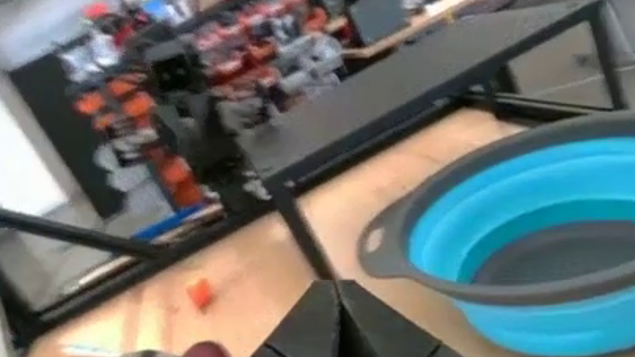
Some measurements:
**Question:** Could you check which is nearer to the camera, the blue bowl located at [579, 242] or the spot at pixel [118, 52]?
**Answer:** blue bowl located at [579, 242]

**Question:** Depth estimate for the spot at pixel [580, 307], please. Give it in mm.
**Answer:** 251

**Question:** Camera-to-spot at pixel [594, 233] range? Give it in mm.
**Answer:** 378

